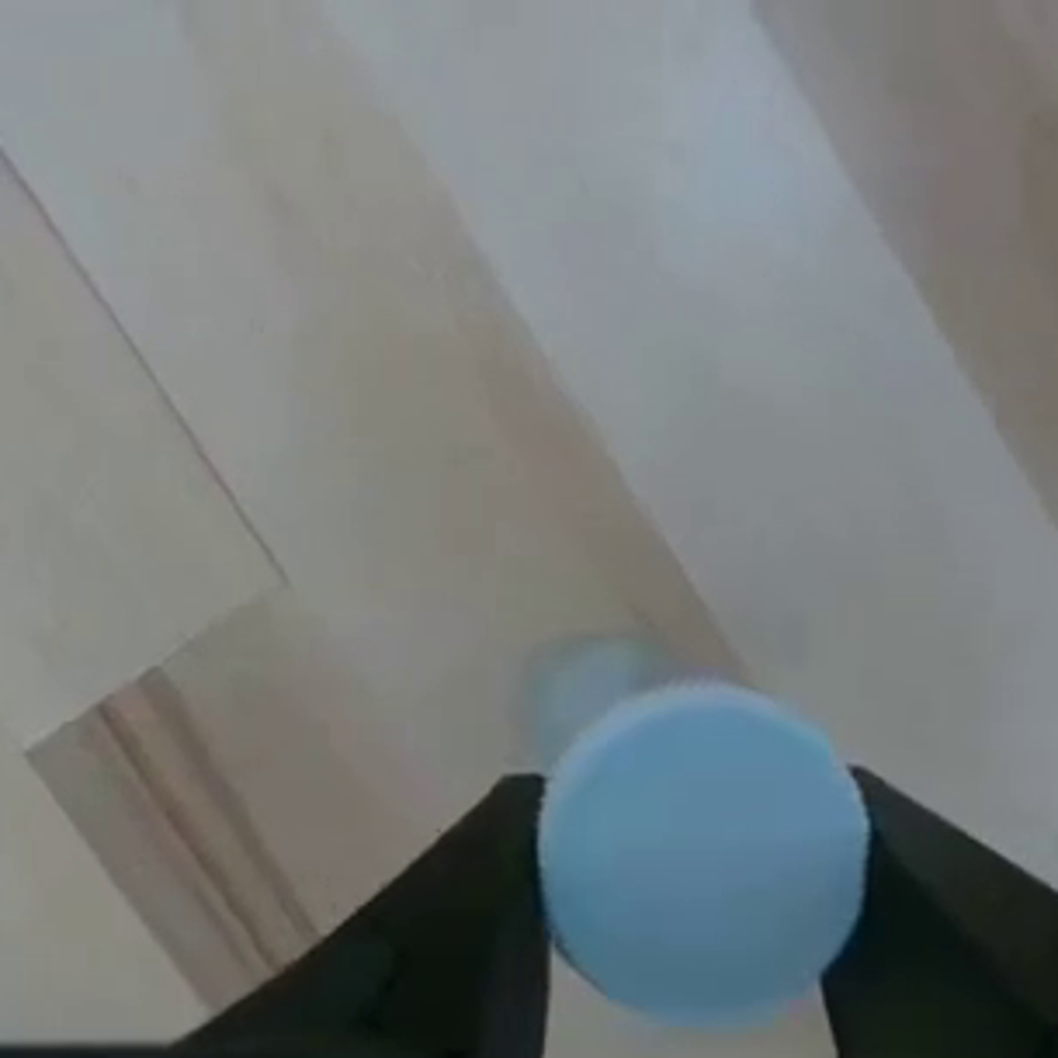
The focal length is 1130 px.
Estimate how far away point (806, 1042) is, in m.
0.154
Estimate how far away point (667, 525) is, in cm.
14.5
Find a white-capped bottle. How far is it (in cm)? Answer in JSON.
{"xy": [698, 851], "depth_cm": 8.5}
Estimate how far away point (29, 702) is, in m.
0.150
